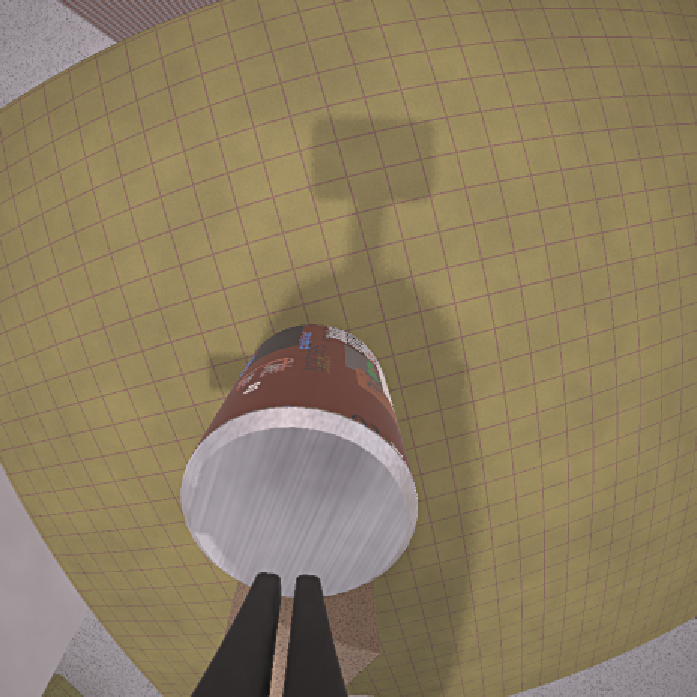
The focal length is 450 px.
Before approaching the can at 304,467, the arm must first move 0.3 cm right and 2.3 cm up.
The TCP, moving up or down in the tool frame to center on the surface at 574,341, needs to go 3.1 cm up.
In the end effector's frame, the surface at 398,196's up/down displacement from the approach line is 10.2 cm up.
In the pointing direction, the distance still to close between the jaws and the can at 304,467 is 2.4 cm.
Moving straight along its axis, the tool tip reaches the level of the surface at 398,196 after 13.3 cm.
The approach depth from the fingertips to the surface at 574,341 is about 13.3 cm.
